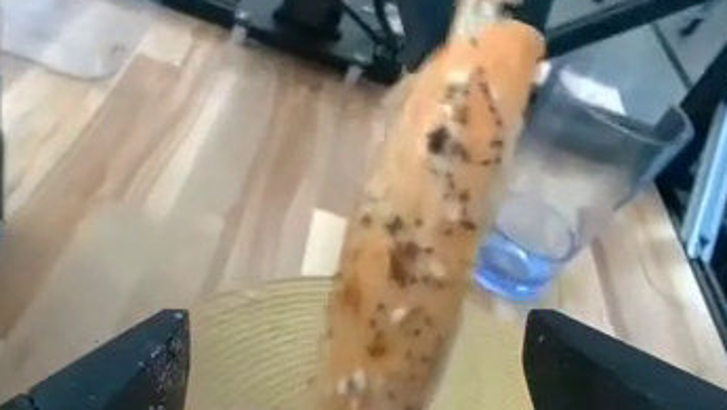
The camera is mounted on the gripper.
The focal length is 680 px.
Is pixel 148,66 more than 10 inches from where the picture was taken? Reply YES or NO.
YES
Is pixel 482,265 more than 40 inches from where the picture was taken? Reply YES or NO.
NO
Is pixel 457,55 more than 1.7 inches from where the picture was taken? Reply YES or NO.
YES
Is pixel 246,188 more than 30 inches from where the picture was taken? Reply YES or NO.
NO
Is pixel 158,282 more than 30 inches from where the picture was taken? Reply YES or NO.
NO
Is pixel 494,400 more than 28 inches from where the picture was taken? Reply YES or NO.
NO
